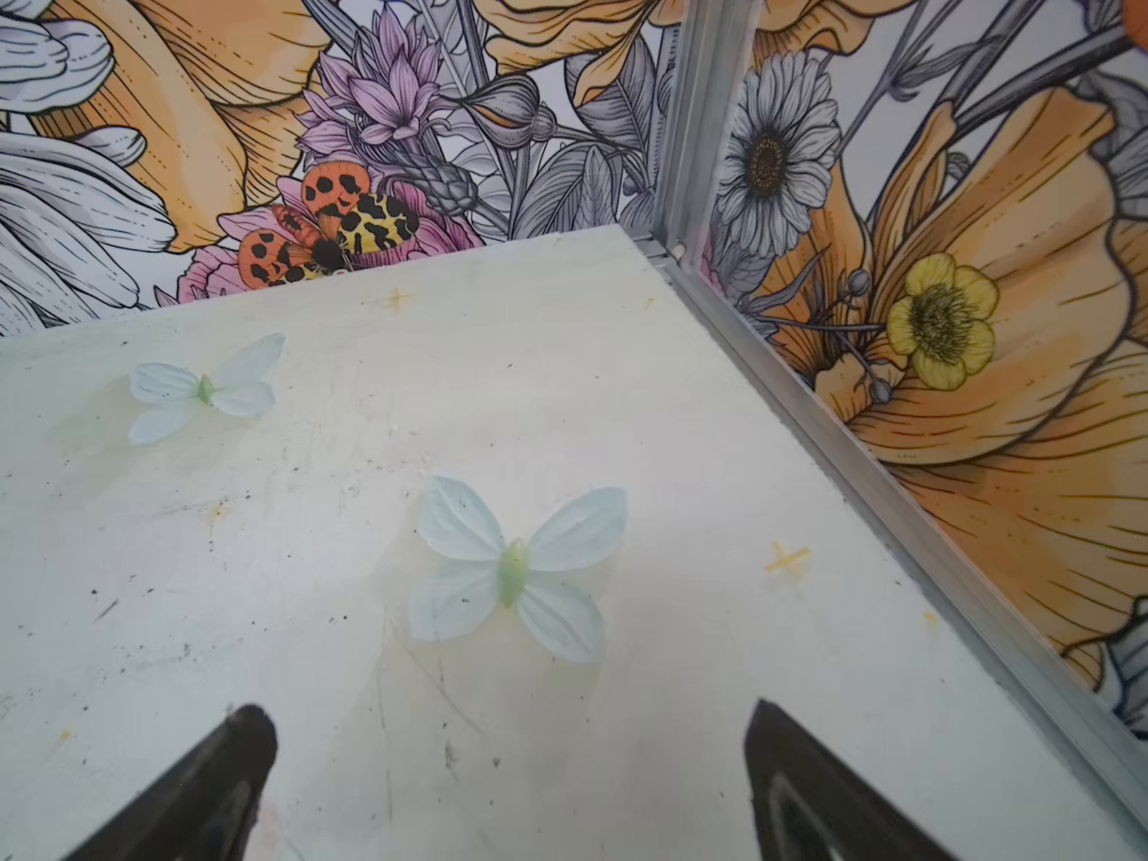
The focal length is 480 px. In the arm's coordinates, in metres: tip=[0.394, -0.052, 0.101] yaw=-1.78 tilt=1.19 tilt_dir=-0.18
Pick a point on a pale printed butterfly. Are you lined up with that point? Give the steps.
Pale printed butterfly: at (512, 571)
Spot straight below the gripper: (523, 799)
Gap right in the picture ≈ -0.002 m
Gap up in the picture ≈ 0.079 m
Picture right, in the arm's axes = (cos(yaw), sin(yaw)) = (cos(-1.78), sin(-1.78)) = (-0.208, -0.978)
Picture up, in the arm's axes = (-sin(yaw), cos(yaw)) = (0.978, -0.208)
Move = gap right × picture right + gap up × picture up = -0.002 × (-0.208, -0.978) + 0.079 × (0.978, -0.208) = (0.078, -0.014) m
Target = tip + move = (0.394, -0.052) + (0.078, -0.014) = (0.472, -0.066) m
Length of the move = √(0.078² + (-0.014)²) = 0.079 m
Lined up (within 0.02 m)? 0.079 ≥ 0.02, so no
